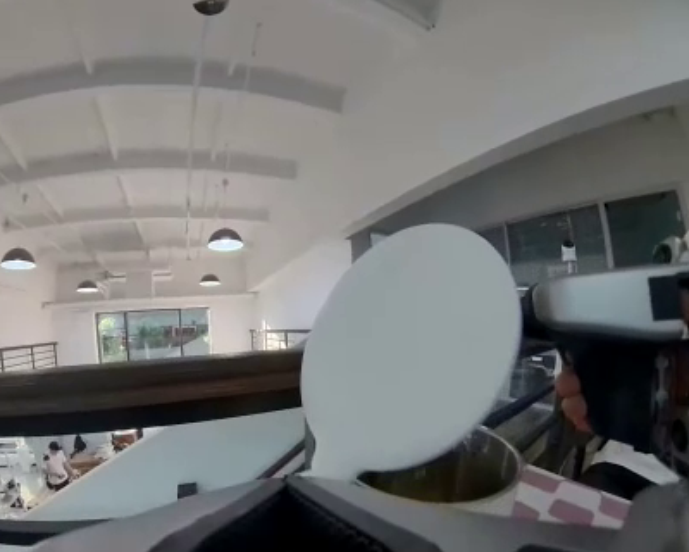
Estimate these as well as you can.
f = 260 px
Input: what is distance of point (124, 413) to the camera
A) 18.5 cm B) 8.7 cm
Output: A
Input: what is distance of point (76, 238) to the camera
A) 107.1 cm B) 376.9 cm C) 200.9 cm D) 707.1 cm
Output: B
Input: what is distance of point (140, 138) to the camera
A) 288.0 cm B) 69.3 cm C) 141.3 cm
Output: A
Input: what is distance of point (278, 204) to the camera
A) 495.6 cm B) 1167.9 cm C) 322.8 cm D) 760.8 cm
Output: A
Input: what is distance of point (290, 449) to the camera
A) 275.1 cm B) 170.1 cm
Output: B
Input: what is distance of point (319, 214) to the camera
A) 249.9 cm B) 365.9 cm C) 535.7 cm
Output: B
